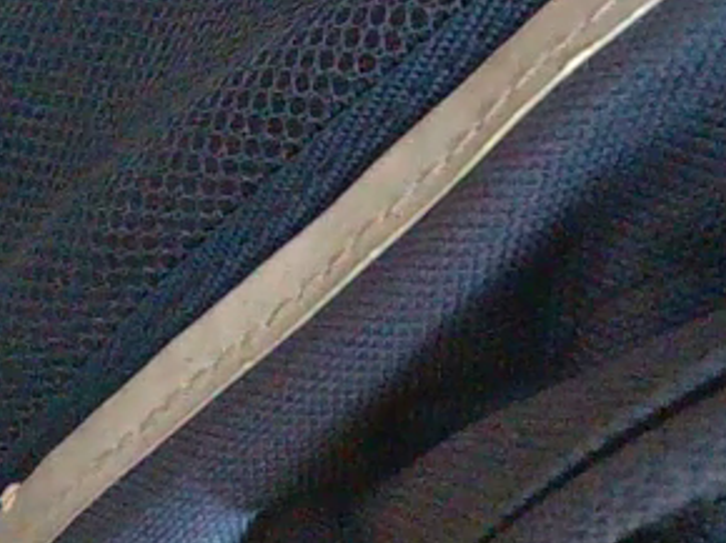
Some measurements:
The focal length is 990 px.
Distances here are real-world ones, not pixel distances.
<question>Distance between the point at (216, 166) and the point at (199, 386) please</question>
<answer>approximately 2.2 centimetres</answer>
<question>how far away is the point at (289, 98) from the point at (707, 18)</question>
<answer>approximately 3.9 centimetres</answer>
<question>For this image, determine the depth of the point at (199, 386).</question>
<answer>approximately 9.9 centimetres</answer>
<question>What's the camera's distance to the point at (301, 158)?</question>
<answer>approximately 9.7 centimetres</answer>
<question>distance camera the point at (664, 233)</question>
<answer>approximately 8.9 centimetres</answer>
<question>Estimate the camera's range to the point at (216, 166).</question>
<answer>approximately 10.0 centimetres</answer>
<question>Find the depth of the point at (707, 18).</question>
<answer>approximately 8.2 centimetres</answer>
